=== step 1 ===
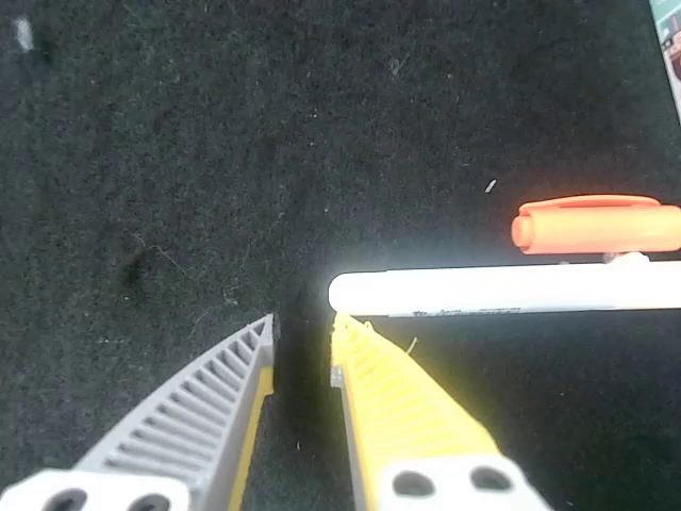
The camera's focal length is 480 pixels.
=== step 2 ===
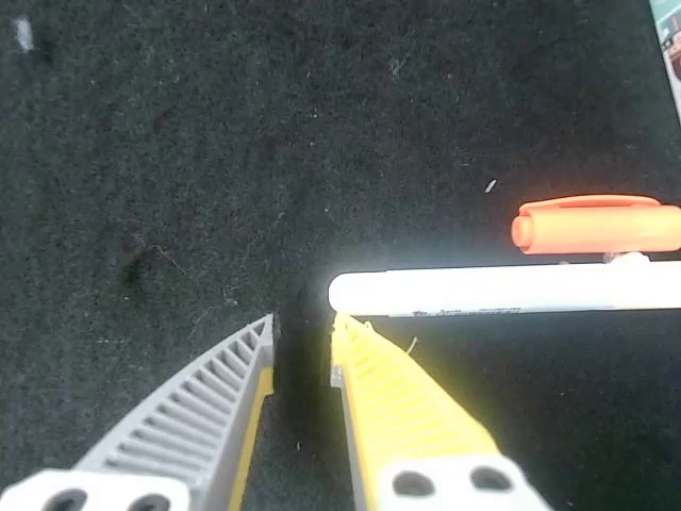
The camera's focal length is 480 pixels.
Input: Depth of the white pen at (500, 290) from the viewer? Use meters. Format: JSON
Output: {"result_m": 0.144}
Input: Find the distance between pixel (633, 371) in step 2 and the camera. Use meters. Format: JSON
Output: {"result_m": 0.150}
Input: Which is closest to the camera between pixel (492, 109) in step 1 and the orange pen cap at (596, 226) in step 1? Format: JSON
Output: {"result": "orange pen cap at (596, 226) in step 1"}
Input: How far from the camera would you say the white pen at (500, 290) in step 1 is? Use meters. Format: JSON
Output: {"result_m": 0.144}
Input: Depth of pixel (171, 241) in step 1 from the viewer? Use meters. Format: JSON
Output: {"result_m": 0.169}
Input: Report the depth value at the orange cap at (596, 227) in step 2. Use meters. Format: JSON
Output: {"result_m": 0.131}
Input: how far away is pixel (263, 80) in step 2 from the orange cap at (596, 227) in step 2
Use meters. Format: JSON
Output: {"result_m": 0.121}
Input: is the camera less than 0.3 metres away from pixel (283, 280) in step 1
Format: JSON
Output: {"result": true}
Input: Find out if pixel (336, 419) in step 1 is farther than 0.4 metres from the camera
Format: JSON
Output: {"result": false}
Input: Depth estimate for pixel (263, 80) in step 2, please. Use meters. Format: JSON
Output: {"result_m": 0.176}
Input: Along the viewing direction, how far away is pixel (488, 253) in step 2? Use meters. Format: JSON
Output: {"result_m": 0.161}
